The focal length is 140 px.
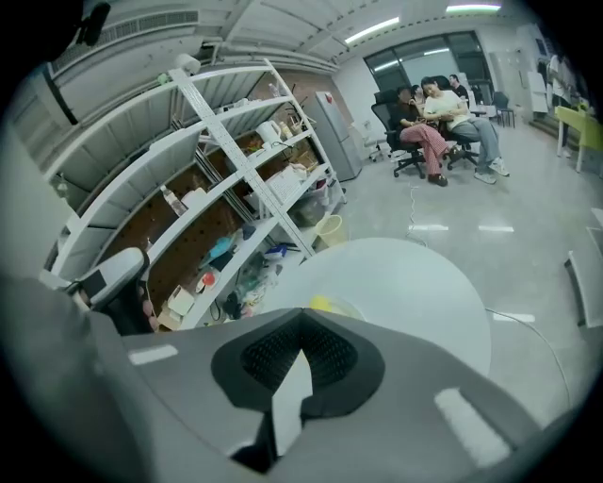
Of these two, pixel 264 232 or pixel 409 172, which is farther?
pixel 409 172

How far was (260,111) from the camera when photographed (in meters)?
1.069

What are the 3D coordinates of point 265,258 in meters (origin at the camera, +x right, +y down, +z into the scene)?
(-0.386, 0.188, 1.418)

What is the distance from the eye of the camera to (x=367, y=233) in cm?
124.3

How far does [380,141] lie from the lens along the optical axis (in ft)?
6.752

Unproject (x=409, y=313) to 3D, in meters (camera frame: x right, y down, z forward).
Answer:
(0.179, 0.125, 0.192)

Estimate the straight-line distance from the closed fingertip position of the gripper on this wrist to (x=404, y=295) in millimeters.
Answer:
227

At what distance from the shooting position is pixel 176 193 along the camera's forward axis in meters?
1.018

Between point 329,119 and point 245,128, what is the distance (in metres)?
1.214

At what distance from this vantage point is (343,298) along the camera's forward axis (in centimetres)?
28.1

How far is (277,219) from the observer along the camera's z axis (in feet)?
3.508

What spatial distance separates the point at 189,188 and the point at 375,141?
287.1 cm

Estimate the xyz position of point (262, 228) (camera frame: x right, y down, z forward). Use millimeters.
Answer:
(-297, -78, 1014)

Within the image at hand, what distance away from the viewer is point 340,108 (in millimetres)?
2969

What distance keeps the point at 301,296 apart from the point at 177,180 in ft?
4.903

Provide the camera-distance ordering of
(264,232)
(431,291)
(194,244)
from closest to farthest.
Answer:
(431,291), (264,232), (194,244)

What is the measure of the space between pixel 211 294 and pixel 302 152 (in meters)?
1.601

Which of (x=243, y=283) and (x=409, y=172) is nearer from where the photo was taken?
(x=243, y=283)

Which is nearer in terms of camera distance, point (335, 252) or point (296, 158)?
point (335, 252)

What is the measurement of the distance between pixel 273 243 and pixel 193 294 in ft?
3.254

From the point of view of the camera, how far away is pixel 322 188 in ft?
4.462

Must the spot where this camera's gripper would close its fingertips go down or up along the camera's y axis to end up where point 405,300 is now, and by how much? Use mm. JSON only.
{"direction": "down", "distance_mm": 56}

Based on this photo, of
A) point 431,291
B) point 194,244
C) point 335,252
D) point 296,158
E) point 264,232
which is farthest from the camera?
point 296,158

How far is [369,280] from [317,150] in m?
2.011

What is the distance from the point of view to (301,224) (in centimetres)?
151.5

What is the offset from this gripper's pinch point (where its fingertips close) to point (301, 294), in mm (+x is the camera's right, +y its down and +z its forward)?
(4, 86, 238)

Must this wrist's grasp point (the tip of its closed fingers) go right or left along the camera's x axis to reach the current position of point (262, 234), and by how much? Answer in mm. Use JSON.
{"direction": "left", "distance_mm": 287}
